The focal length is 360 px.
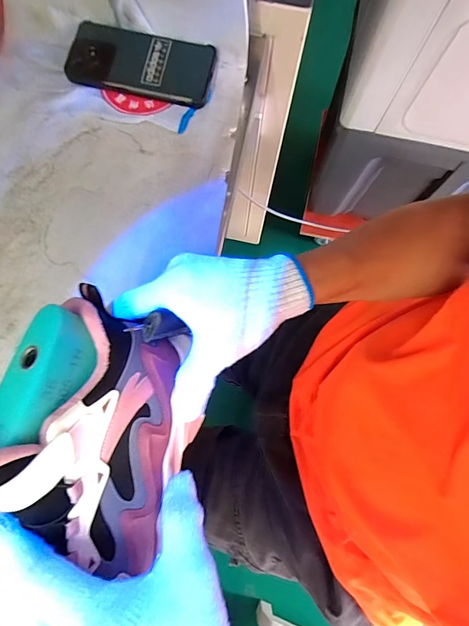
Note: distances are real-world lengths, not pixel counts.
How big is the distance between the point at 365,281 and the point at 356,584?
12.88 inches

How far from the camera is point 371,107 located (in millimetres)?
671

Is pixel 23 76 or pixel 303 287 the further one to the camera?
pixel 23 76

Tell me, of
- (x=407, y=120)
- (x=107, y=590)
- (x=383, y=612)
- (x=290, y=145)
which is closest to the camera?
(x=107, y=590)

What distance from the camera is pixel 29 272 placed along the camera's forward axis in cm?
37.6

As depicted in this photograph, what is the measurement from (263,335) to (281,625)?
97.7 cm

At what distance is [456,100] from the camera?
0.61 metres

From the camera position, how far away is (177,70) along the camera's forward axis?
41.7cm

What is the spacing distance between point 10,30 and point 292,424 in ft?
1.96

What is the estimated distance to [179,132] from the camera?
0.41 m

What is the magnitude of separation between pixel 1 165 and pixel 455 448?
20.04 inches

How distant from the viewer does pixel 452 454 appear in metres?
0.26

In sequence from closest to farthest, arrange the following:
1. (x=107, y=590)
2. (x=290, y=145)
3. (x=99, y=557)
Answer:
(x=107, y=590), (x=99, y=557), (x=290, y=145)

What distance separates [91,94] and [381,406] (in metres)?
0.46

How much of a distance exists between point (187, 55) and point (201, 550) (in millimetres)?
496

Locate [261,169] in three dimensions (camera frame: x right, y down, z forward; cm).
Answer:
(5.5, -29.2, 73.3)

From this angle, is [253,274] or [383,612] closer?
[253,274]

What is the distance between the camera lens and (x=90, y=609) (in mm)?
198

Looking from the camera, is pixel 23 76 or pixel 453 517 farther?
pixel 23 76

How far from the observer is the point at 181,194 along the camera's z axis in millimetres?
400

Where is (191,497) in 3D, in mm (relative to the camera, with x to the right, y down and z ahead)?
(-31, 134, 263)

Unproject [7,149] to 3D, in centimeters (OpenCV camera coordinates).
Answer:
(-25.4, -18.2, 40.2)

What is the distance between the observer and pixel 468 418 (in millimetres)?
250
